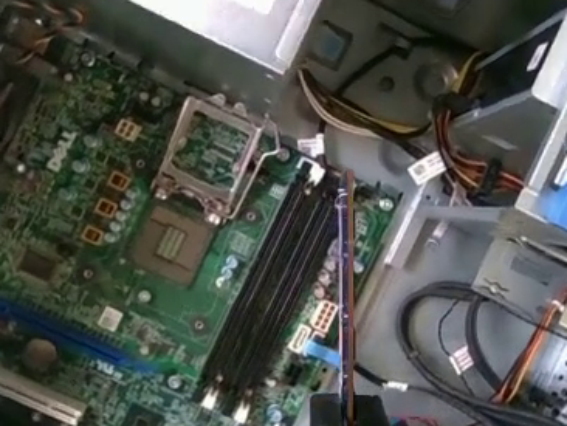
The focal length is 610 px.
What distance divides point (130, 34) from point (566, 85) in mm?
209

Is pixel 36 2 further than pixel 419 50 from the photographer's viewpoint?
No

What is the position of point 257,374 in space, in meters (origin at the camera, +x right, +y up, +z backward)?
(-0.016, -0.100, -0.378)

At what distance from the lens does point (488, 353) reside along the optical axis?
39.4cm

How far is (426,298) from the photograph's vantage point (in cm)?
40.0

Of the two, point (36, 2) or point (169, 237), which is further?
point (169, 237)

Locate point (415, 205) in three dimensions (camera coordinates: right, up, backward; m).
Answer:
(0.085, 0.005, -0.389)

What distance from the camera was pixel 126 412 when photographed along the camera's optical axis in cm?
37.9

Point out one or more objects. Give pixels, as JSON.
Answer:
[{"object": "ram", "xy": [344, 287]}]

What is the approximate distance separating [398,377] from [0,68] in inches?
11.40

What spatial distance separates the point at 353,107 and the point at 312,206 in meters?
0.067

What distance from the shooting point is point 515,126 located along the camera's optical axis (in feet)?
0.951

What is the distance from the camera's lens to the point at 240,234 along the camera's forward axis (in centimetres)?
38.1

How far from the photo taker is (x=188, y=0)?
238 mm

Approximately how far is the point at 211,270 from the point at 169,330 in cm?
4.5

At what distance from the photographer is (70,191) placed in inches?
14.57

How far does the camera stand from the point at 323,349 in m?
0.366
